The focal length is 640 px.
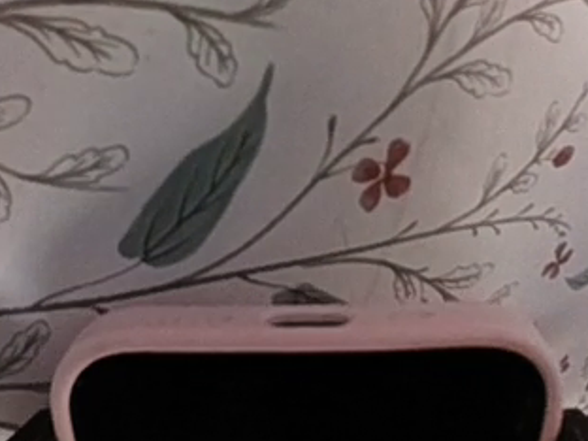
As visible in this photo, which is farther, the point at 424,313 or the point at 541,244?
the point at 541,244

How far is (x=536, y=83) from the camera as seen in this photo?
12.5 centimetres

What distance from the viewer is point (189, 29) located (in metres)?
0.081

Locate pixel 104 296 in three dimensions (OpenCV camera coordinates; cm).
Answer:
(-2.9, 1.2, 9.7)

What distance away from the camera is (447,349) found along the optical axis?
0.084 meters

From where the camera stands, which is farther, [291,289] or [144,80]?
[291,289]

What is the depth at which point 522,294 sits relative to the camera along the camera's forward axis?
16.9 cm

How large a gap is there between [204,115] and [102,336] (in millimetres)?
34

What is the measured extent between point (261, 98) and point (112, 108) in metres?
0.022

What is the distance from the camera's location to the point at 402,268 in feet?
0.434

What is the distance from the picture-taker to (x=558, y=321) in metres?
0.194

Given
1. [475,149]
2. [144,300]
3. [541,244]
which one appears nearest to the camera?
[144,300]

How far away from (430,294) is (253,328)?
0.069 metres

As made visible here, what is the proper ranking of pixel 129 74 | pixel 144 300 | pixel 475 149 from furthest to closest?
pixel 475 149, pixel 144 300, pixel 129 74

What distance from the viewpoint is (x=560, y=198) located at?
0.154 m

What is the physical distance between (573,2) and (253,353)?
0.312ft

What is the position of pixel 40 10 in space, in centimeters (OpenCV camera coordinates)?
(-3.0, -2.4, 7.0)

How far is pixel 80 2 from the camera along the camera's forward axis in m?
0.072

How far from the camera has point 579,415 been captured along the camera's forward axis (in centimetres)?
9.0

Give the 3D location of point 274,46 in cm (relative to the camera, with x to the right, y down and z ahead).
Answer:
(-0.3, -2.5, 8.9)

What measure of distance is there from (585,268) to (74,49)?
6.48 inches
